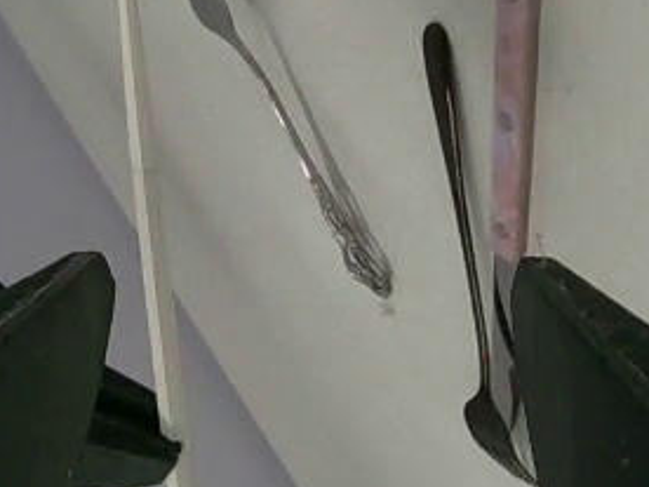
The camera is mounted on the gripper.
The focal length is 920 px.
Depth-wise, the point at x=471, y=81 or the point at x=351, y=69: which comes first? point at x=471, y=81
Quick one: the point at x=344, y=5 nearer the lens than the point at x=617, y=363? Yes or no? No.
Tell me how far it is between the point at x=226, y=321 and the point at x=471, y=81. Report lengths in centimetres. 33.9
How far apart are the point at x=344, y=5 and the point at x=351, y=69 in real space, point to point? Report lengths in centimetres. 2.8
